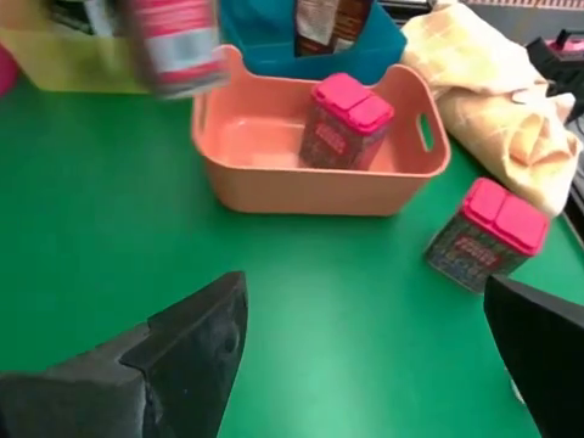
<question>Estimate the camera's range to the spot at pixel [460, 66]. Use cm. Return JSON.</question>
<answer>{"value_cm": 42.8}</answer>
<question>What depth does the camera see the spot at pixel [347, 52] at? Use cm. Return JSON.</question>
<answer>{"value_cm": 40.5}</answer>
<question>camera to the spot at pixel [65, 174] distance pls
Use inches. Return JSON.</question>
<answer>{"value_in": 14.2}</answer>
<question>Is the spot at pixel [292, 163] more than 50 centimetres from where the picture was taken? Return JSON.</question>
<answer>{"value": false}</answer>
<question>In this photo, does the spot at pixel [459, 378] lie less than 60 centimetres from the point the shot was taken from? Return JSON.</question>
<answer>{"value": true}</answer>
